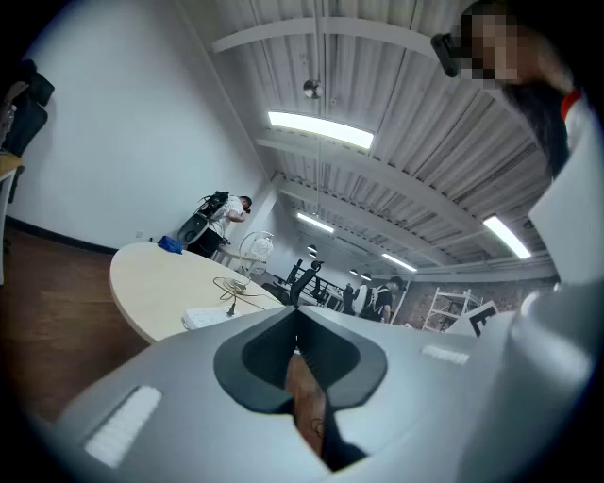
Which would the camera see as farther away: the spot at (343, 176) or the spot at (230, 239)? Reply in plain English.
Probably the spot at (230, 239).
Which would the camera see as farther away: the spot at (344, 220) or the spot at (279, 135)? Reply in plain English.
Probably the spot at (344, 220).
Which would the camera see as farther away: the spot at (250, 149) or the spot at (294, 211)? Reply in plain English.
Probably the spot at (294, 211).
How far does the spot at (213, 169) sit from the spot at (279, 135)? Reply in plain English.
My estimate is 117cm.
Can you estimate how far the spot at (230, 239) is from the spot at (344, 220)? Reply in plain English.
Around 304cm.
